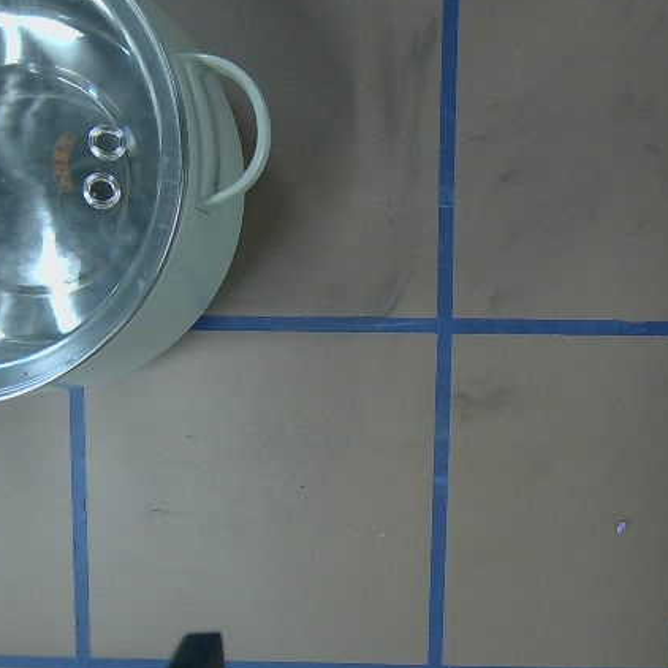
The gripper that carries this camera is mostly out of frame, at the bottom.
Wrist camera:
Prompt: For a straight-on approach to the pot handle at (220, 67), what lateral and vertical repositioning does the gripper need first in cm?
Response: 9.2 left, then 18.6 up

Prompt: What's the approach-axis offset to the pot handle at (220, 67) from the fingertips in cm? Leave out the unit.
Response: 20.6

